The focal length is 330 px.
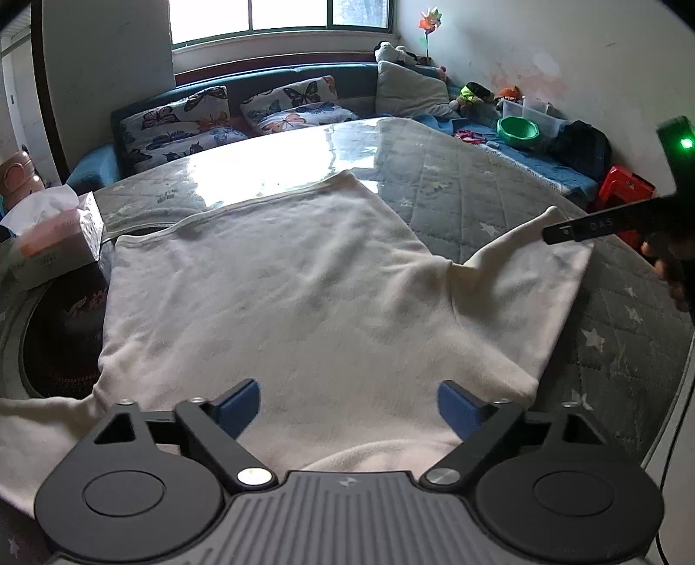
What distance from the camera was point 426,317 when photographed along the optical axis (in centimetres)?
21.2

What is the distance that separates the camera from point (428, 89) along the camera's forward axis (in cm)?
187.1

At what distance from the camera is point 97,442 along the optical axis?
0.061m

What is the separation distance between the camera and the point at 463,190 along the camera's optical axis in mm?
371

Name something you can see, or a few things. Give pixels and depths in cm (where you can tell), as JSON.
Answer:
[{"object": "grey quilted table", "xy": [469, 191], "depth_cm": 36.9}, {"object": "white T-shirt", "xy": [278, 296], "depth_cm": 22.9}, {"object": "dark round mat", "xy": [61, 330]}, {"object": "red stool", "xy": [626, 187]}, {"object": "tissue box", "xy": [57, 235]}]

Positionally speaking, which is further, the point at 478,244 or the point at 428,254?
the point at 478,244

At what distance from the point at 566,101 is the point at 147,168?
2.440 meters

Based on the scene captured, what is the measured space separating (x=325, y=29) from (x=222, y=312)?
2971 millimetres

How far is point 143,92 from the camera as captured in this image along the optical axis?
1.239 metres

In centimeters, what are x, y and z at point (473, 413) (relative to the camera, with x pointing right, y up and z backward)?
(4.3, -3.7, -10.1)

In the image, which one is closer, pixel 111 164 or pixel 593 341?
pixel 593 341

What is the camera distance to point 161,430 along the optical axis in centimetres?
7.8

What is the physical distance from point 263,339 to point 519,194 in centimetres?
38.1

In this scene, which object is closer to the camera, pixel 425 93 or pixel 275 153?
pixel 275 153

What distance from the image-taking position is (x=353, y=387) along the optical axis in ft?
0.585

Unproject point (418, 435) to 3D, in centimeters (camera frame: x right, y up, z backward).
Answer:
(3.7, -6.9, -15.8)

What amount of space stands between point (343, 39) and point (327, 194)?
279.1cm

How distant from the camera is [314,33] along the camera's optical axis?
194.5 centimetres
